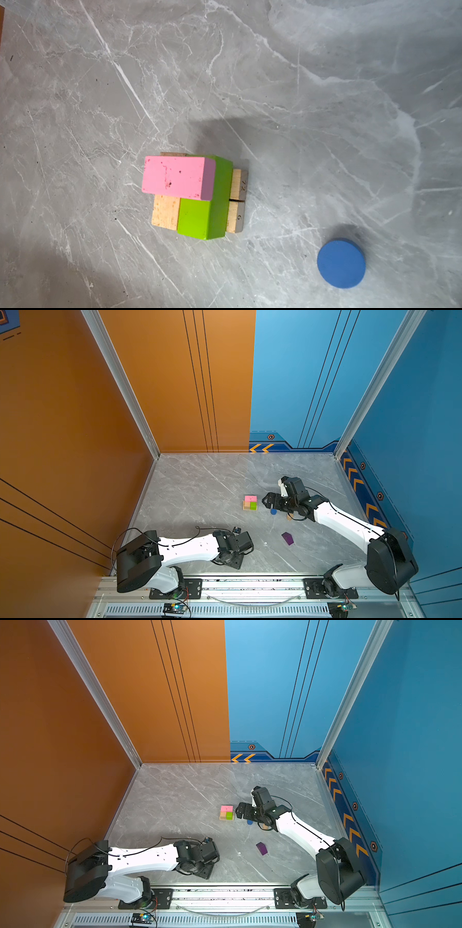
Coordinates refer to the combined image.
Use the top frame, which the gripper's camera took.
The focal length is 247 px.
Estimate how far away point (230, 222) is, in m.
0.209
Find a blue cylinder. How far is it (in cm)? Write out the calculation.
Location: (341, 263)
Edge pixels: (319, 272), (364, 255)
Size in pixels = sqrt((364 - 319)^2 + (272 - 255)^2) = 48 px
True size ≈ 3.1 cm
Depth = focal length * true size / size in pixels = 247 * 3.1 / 48 = 16.0 cm
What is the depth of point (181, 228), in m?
0.197
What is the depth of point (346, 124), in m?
0.185
